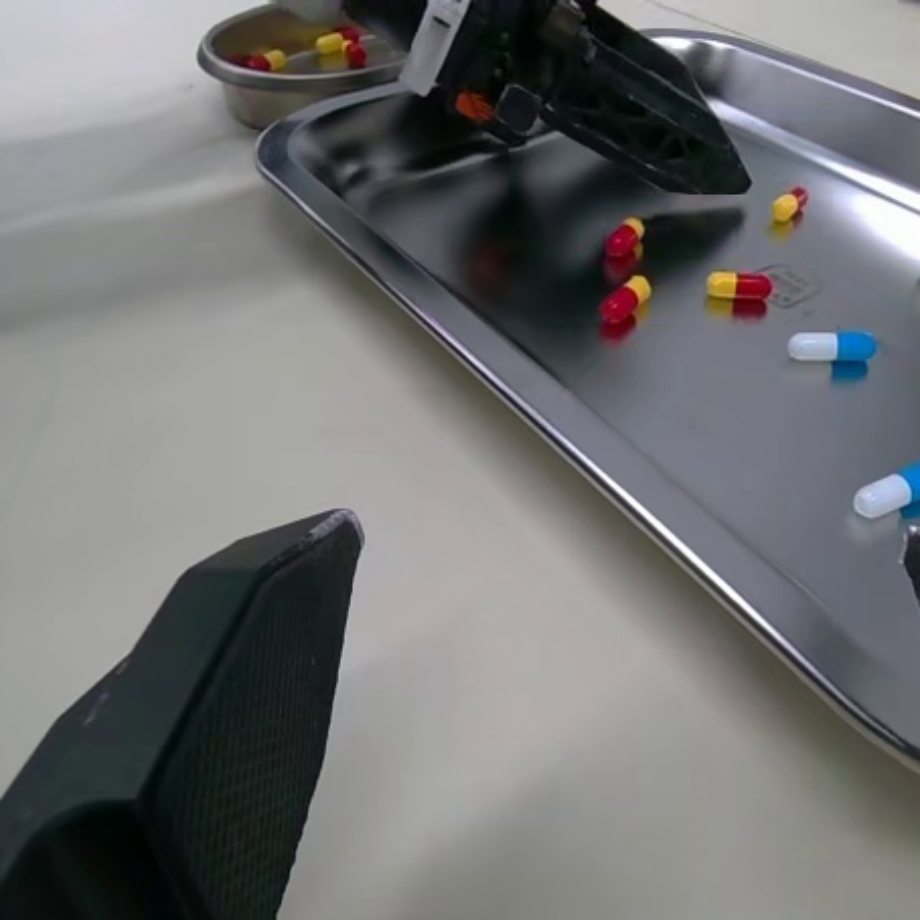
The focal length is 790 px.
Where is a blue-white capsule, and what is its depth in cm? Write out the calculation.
Location: (809, 345)
Edge pixels: (789, 346), (876, 346)
Apparent size = 876 − 789 = 87 px
True size ≈ 2.3 cm
Distance from the camera = focal length × true size ÷ apparent size = 790 × 2.3 ÷ 87 = 20.9 cm
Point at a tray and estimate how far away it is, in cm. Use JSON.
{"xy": [738, 450], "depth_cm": 18.4}
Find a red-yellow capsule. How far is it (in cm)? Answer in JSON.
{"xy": [621, 304], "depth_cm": 22.2}
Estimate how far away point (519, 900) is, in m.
0.11
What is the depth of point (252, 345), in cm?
21.2
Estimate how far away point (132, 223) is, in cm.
26.1
